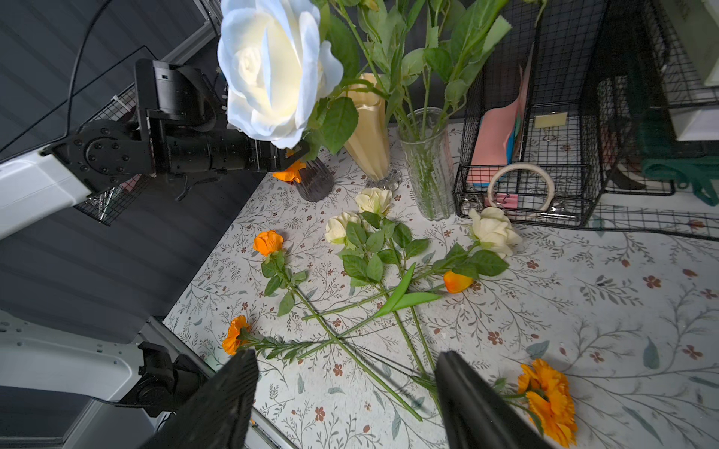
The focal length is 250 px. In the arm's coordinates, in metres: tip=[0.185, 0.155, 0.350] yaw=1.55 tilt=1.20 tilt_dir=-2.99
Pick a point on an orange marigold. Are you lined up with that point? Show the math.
Orange marigold: at (545, 384)
Where the gripper would land if lowered vertically: (450, 424)
Offset right in the picture ≈ 0.119 m
Offset up in the picture ≈ 0.032 m
Picture right, in the arm's axes = (cos(yaw), sin(yaw)) = (cos(1.55), sin(1.55)) = (0.021, 1.000)
Picture up, in the arm's axes = (-sin(yaw), cos(yaw)) = (-1.000, 0.021)
Move = offset right · picture right + offset up · picture up = 0.119 · (0.021, 1.000) + 0.032 · (-1.000, 0.021) = (-0.030, 0.120) m
New position = tip + move = (0.185, 0.155) + (-0.030, 0.120) = (0.155, 0.275) m
Distance to move = √((-0.030)² + 0.120²) = 0.124 m
Lined up (within 0.02 m)? 0.124 ≥ 0.02, so no
